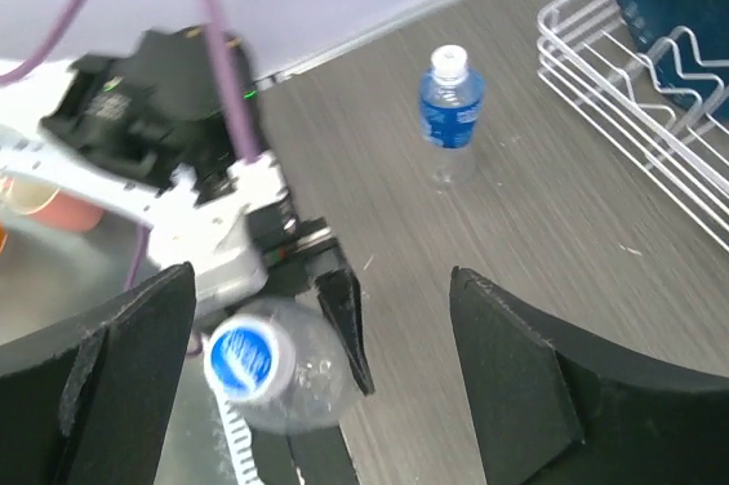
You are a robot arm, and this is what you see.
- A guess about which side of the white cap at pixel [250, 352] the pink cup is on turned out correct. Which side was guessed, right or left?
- left
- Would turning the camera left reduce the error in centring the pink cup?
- yes
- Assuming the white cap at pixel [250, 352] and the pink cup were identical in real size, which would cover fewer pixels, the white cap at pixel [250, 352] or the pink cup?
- the pink cup
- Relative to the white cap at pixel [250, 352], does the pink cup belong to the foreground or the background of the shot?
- the background
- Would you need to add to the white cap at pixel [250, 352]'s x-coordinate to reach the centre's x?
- yes
